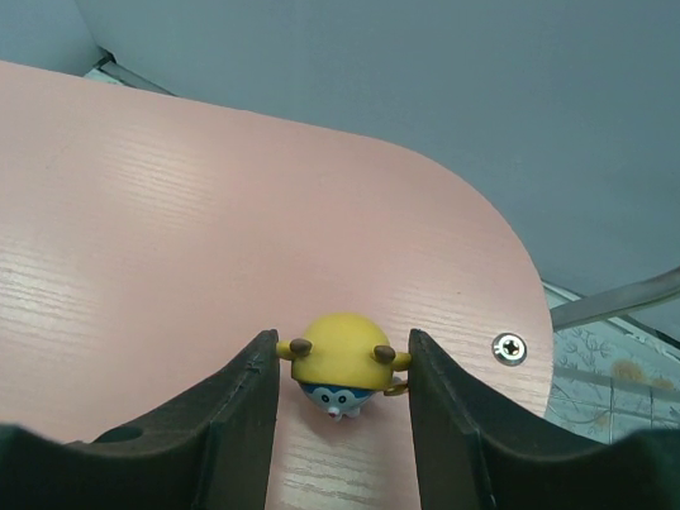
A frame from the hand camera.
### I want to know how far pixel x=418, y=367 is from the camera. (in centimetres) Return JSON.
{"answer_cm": 11.6}

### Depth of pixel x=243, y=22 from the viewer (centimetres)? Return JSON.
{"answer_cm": 60.1}

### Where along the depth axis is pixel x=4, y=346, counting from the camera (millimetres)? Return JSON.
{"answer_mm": 173}

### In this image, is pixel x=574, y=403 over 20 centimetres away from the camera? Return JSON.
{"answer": true}

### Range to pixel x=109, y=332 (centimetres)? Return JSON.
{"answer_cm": 17.8}

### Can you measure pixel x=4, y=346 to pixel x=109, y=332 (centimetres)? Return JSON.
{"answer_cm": 3.5}

